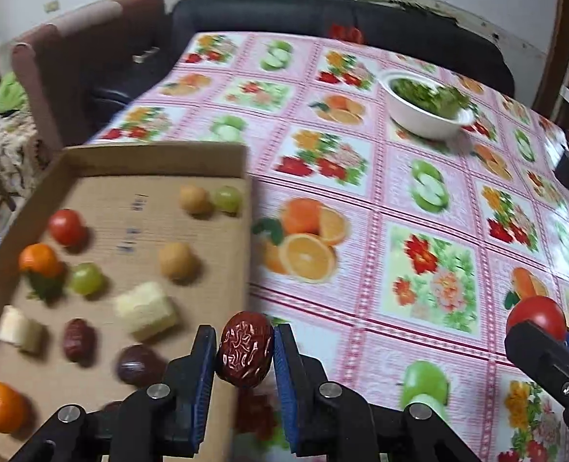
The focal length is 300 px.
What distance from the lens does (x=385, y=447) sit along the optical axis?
6.2cm

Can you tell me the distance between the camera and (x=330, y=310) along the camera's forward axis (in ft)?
0.682

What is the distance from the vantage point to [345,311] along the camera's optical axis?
20.8 centimetres

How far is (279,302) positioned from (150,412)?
150mm

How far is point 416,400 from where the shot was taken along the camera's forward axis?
165 millimetres

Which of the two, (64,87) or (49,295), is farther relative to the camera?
(64,87)

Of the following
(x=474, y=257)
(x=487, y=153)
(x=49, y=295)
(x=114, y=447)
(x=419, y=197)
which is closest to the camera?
(x=114, y=447)

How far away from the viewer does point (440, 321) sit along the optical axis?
20.6 cm

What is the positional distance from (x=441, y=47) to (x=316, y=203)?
1424 millimetres

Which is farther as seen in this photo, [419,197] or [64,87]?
[64,87]

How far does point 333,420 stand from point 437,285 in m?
0.199

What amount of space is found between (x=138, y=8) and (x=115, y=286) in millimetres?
1670

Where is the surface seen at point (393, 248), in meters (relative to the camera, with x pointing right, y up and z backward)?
(0.096, -0.013, -0.251)

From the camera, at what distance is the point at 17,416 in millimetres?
101

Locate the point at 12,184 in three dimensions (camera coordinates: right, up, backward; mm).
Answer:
(-1619, 336, -1242)

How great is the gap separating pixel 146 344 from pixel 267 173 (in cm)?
20.0

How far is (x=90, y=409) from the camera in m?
0.132

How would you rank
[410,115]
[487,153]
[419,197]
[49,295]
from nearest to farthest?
1. [49,295]
2. [419,197]
3. [410,115]
4. [487,153]

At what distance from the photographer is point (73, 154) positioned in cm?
25.5

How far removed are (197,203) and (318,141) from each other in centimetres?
17.5

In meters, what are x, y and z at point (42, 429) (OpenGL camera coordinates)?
(-0.060, -0.050, -0.044)

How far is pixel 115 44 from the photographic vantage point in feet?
3.619

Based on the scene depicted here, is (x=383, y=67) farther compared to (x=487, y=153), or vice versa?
(x=383, y=67)
